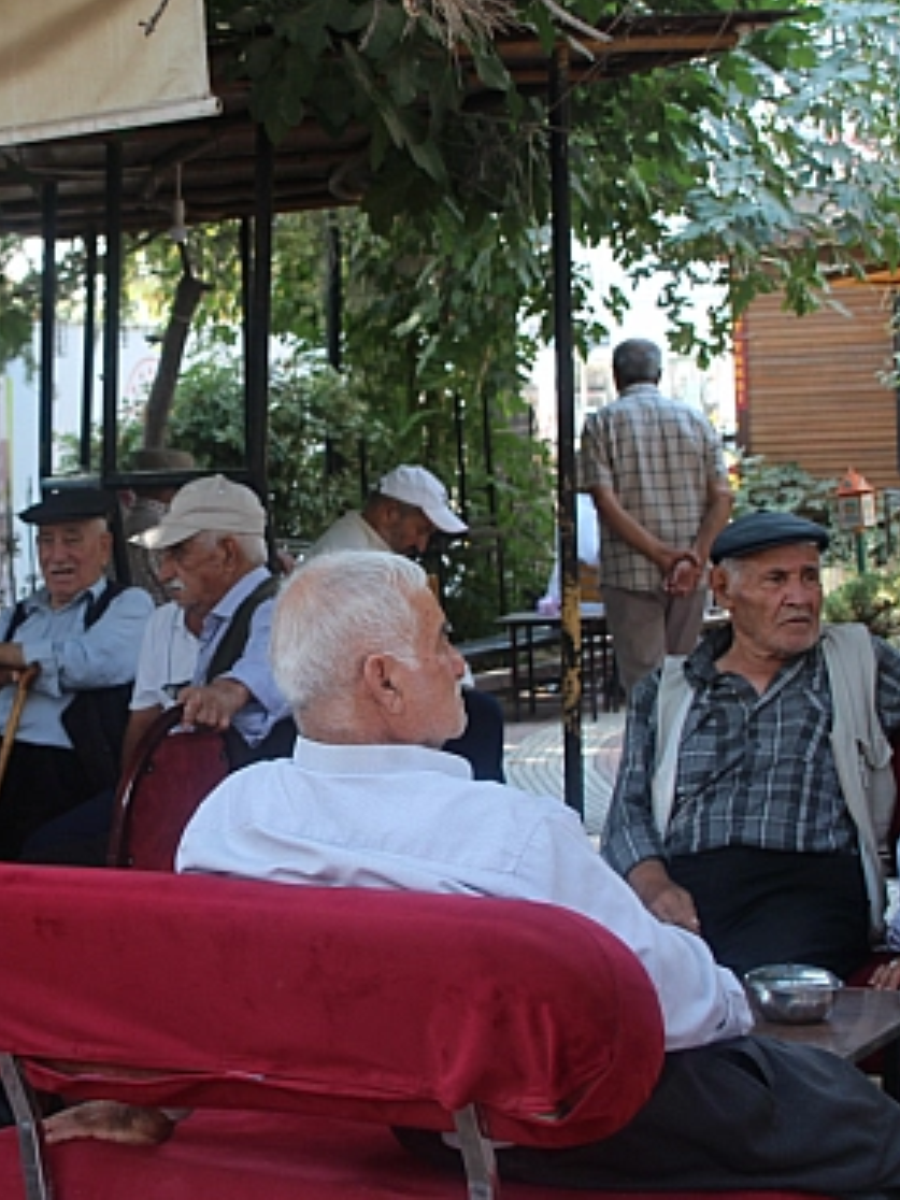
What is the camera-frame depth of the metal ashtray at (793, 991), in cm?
303.5
